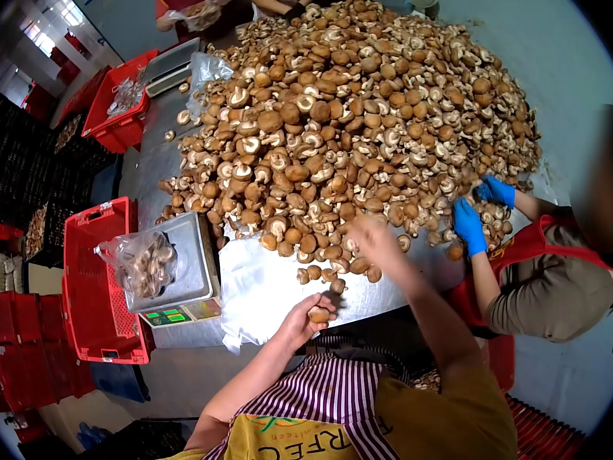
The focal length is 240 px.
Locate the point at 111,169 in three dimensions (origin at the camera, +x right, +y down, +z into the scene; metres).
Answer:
(-1.793, -0.569, 1.573)

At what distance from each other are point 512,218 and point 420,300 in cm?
73.1

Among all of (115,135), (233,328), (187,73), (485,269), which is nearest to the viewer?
(485,269)

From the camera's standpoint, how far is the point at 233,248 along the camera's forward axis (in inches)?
24.06

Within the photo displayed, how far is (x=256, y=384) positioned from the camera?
1.227ft

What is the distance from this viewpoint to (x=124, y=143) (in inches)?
39.48

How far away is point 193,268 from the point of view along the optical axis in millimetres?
585

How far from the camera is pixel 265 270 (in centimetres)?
64.2

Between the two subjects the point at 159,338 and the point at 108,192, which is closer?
the point at 159,338

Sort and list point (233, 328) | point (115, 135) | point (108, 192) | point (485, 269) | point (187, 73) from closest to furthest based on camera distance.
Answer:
1. point (485, 269)
2. point (233, 328)
3. point (187, 73)
4. point (115, 135)
5. point (108, 192)

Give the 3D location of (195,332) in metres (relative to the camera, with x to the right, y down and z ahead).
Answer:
(-0.348, 0.328, 0.639)

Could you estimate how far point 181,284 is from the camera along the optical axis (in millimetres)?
577

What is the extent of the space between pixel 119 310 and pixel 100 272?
30.73 inches

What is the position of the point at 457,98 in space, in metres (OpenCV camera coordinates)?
(0.400, -0.341, 0.451)

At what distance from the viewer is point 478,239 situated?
47.2 cm

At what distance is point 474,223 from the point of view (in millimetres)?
487

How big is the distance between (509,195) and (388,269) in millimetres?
483

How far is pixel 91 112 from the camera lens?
0.737 m

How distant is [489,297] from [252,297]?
0.601 meters

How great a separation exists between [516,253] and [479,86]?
1.573 ft

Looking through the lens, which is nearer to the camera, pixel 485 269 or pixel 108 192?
pixel 485 269

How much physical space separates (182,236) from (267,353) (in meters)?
0.407
